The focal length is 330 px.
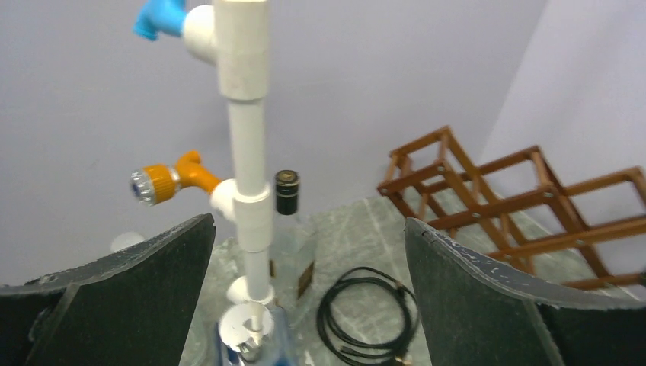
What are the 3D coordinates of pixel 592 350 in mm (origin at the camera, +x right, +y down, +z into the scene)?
(42, 26, 50)

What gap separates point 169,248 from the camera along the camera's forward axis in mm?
106

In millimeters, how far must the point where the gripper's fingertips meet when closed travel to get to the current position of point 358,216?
598

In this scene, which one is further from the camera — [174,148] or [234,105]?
[174,148]

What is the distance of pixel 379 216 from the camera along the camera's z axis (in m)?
0.742

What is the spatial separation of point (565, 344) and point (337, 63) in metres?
0.553

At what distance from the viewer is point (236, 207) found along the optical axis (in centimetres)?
28.5

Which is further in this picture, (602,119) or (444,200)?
(444,200)

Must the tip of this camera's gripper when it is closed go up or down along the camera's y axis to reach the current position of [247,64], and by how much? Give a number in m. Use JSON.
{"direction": "up", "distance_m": 0.095}

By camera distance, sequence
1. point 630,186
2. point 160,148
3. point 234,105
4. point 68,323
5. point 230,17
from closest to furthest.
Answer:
point 68,323, point 230,17, point 234,105, point 160,148, point 630,186

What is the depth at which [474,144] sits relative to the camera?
869mm

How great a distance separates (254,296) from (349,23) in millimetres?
431

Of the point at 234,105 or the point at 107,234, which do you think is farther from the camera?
the point at 107,234

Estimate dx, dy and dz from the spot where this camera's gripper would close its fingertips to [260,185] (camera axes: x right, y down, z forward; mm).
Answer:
(-46, -17, 129)

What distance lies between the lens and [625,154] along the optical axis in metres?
0.620

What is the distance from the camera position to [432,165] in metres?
0.510

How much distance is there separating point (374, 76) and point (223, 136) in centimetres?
29.2

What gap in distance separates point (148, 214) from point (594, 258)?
2.428 feet

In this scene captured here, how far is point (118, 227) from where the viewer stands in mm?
557

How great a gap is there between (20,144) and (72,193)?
9.5 centimetres

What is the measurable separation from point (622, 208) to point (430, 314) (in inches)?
30.28

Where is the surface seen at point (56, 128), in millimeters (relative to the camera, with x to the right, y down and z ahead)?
(-354, -75, 433)

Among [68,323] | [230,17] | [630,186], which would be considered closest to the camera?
[68,323]

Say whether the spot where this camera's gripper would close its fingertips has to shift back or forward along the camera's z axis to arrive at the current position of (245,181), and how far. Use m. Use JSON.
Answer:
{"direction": "forward", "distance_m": 0.121}

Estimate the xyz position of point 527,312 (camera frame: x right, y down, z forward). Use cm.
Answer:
(3.8, 2.4, 6.0)

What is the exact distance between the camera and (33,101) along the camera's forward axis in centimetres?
40.5

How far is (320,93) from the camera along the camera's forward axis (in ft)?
1.889
